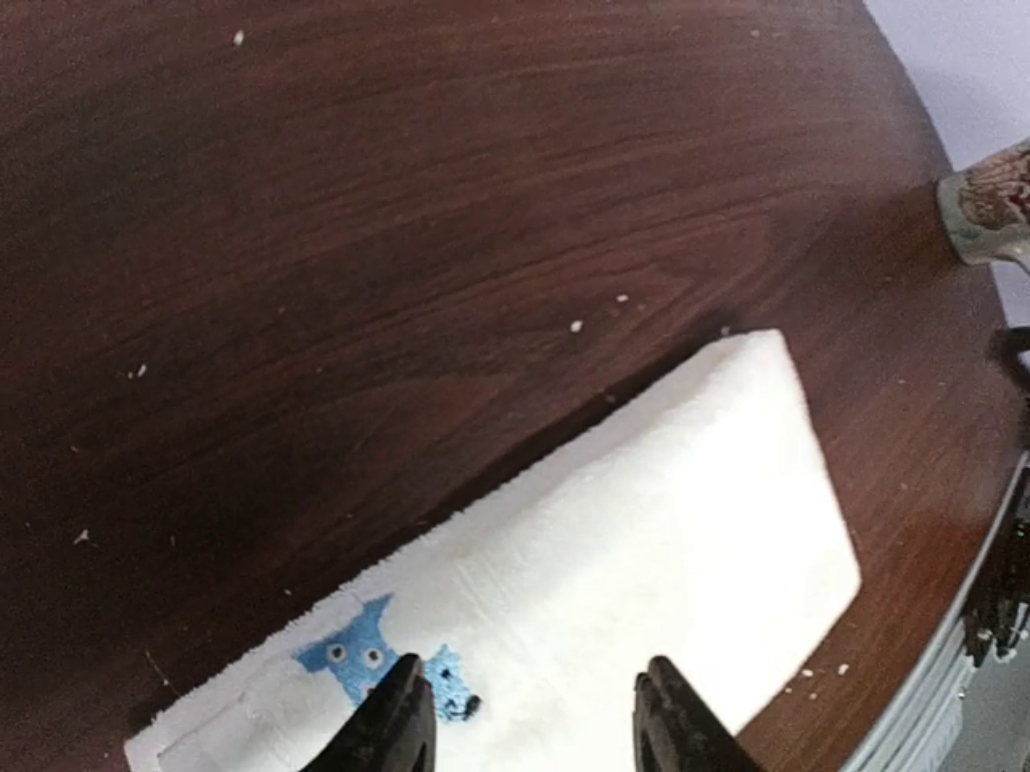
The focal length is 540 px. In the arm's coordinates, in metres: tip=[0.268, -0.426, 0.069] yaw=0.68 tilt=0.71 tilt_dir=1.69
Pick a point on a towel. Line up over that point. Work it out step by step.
Towel: at (681, 534)
Spot straight below the gripper: (466, 629)
Error right in the image ≈ 0.070 m
Error up in the image ≈ 0.023 m
Image right, in the arm's axes = (cos(yaw), sin(yaw)) = (cos(0.68), sin(0.68)) = (0.778, 0.629)
Image up, in the arm's axes = (-sin(yaw), cos(yaw)) = (-0.629, 0.778)
Move = error right · image right + error up · image up = 0.070 · (0.778, 0.629) + 0.023 · (-0.629, 0.778) = (0.040, 0.062) m
Target = tip + move = (0.268, -0.426) + (0.040, 0.062) = (0.308, -0.364) m
Distance to move = √(0.040² + 0.062²) = 0.074 m
Lined up before the move (within 0.02 m)? 0.074 ≥ 0.02, so no
